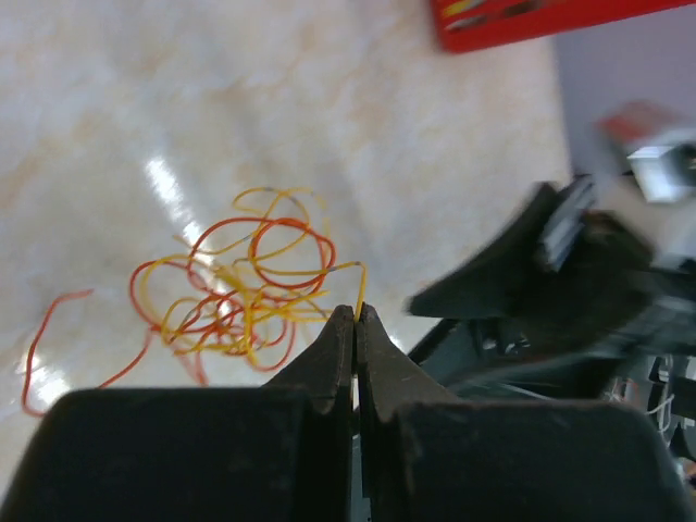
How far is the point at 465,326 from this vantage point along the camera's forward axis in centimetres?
45.9

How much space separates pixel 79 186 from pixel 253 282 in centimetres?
11.3

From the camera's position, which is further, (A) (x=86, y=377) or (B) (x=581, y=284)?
(B) (x=581, y=284)

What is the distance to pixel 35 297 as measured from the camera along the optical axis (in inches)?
7.94

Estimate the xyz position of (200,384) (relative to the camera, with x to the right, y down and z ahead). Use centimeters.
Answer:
(-9.4, 7.6, 26.1)

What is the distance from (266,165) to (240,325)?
10.8cm

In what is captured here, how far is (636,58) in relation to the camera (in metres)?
0.567

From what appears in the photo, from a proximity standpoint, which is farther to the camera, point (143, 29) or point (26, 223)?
point (143, 29)

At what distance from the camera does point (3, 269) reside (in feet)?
0.633

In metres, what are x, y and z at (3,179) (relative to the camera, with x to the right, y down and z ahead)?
(-0.159, -0.037, 0.191)

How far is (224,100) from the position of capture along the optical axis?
10.31 inches

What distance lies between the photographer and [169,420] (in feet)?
0.108

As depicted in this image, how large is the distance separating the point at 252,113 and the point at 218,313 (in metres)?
0.131

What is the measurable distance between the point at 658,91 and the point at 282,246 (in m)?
0.582

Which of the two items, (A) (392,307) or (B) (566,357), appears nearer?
(B) (566,357)

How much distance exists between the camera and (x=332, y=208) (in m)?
0.326

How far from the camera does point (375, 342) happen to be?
106 millimetres

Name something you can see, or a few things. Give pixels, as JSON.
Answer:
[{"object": "cables", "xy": [245, 289]}]
